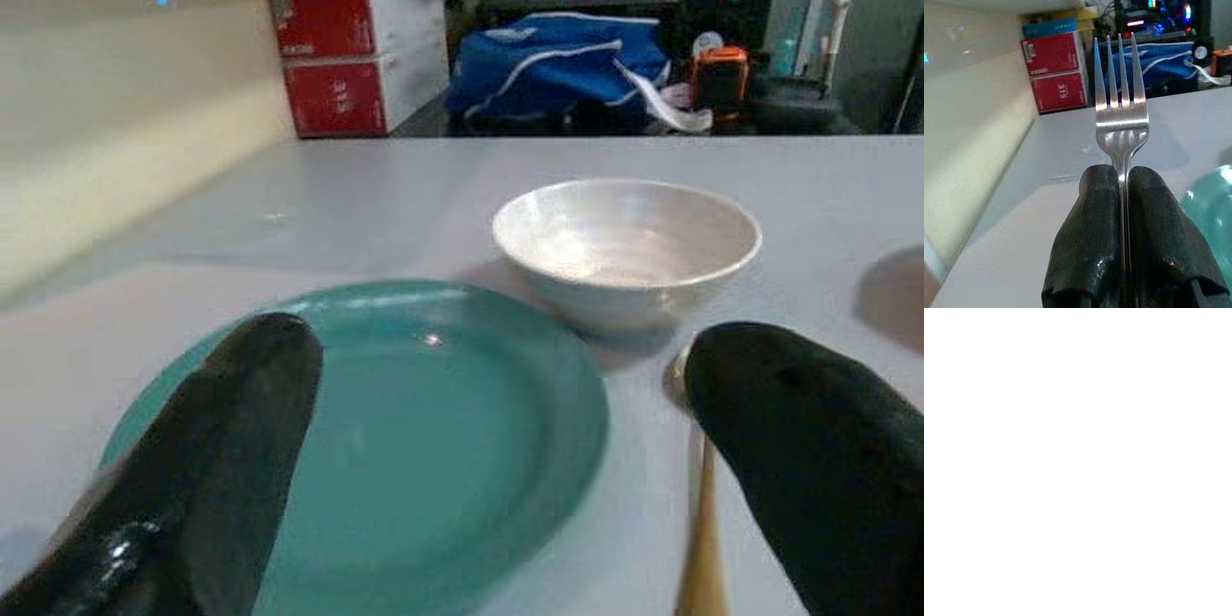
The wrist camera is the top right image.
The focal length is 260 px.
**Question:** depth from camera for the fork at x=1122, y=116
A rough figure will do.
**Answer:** I'd say 13 cm.

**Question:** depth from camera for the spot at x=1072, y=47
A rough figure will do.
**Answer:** I'd say 73 cm.

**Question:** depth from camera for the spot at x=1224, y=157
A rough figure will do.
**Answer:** I'd say 38 cm.

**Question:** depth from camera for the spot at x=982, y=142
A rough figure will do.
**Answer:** I'd say 44 cm.

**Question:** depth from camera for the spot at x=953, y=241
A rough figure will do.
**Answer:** I'd say 33 cm.

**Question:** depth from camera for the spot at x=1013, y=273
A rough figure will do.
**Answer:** I'd say 27 cm.

